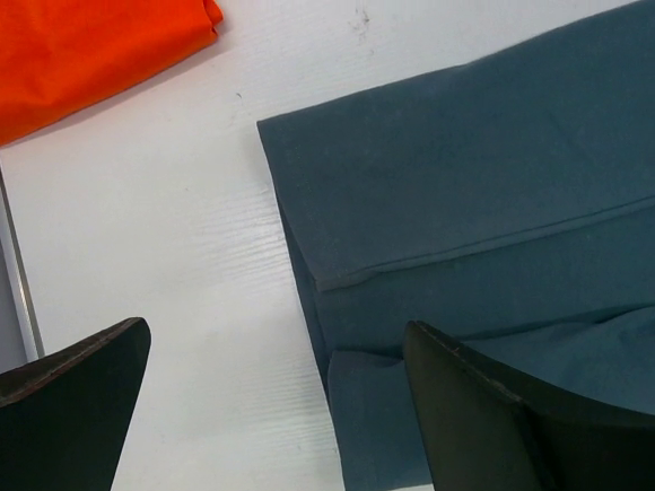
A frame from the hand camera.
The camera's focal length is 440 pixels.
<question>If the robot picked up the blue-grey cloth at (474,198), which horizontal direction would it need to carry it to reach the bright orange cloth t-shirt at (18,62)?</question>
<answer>left</answer>
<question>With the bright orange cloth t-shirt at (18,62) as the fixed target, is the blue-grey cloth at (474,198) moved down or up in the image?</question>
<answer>up</answer>
